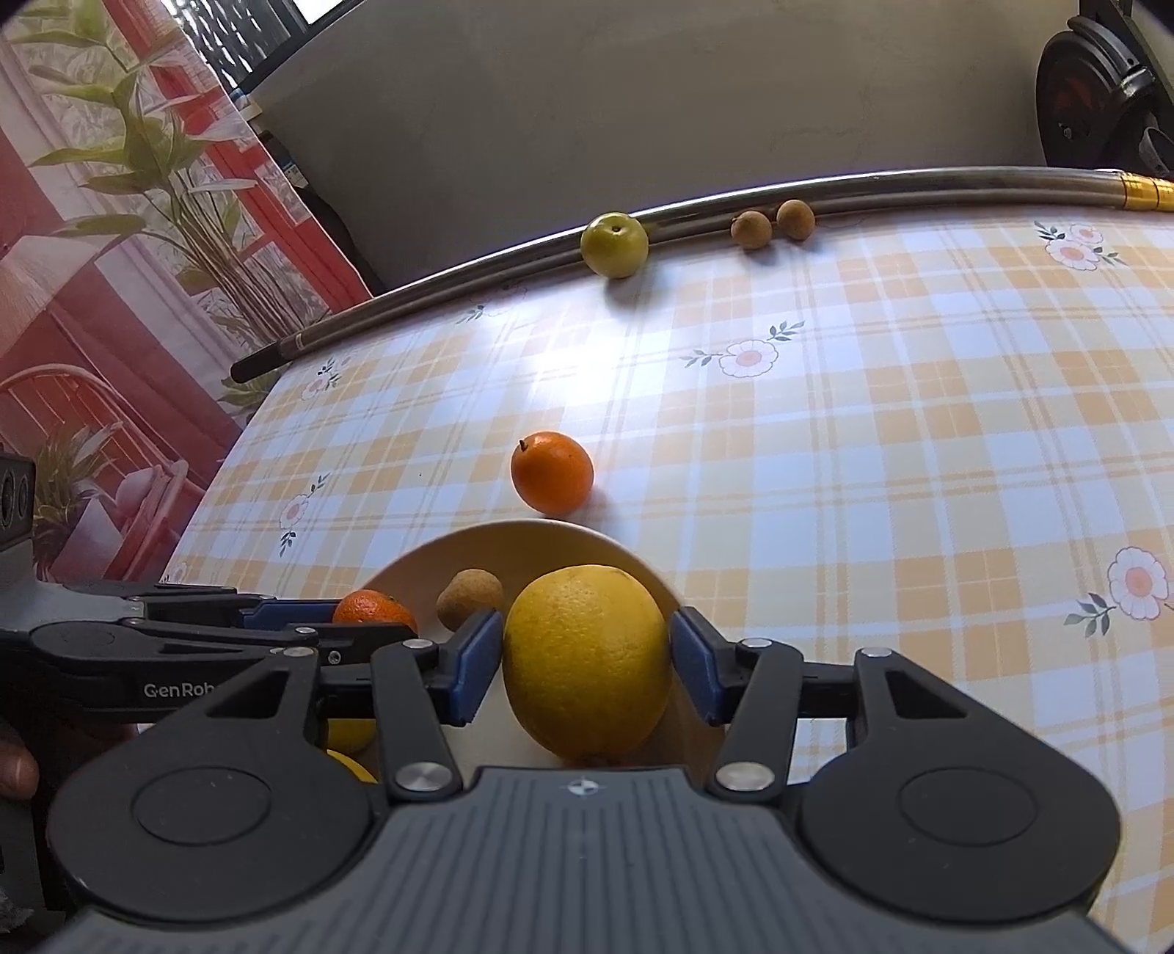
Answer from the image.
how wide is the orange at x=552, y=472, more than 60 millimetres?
no
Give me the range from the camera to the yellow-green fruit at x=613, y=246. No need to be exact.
about 343 millimetres
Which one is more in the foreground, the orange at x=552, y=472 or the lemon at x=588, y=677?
the lemon
